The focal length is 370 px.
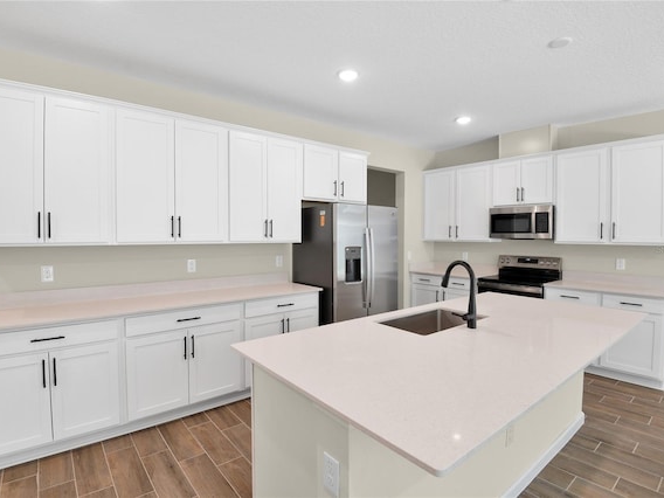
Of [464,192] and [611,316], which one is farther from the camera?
[464,192]

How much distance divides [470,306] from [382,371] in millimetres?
851

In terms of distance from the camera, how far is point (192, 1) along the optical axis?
2.05 metres

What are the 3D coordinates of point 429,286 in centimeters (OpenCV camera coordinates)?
(134, 52, 507)

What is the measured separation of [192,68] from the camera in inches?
112

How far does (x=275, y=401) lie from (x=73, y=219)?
78.5 inches

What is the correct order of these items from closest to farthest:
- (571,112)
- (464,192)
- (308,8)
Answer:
(308,8)
(571,112)
(464,192)

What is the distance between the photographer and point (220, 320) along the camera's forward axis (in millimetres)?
2964

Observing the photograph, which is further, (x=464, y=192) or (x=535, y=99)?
(x=464, y=192)

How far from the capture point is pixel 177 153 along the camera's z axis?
295 cm

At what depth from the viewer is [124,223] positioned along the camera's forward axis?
2717 millimetres

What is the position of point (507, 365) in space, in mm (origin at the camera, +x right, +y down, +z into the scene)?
(698, 463, 1473)

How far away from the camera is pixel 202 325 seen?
287 centimetres

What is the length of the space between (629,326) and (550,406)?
2.17ft

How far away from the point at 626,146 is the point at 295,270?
3.54m

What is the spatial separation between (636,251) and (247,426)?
4.18m

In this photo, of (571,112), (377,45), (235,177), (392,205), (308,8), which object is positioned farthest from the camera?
(392,205)

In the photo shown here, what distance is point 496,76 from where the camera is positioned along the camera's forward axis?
301cm

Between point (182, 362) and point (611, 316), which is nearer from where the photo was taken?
point (611, 316)

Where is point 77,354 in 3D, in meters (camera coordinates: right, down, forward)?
(-1.66, 0.69, 2.34)

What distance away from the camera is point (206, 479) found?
2136mm

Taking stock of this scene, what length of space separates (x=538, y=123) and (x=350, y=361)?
403cm

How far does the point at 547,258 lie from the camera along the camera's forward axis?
4491mm
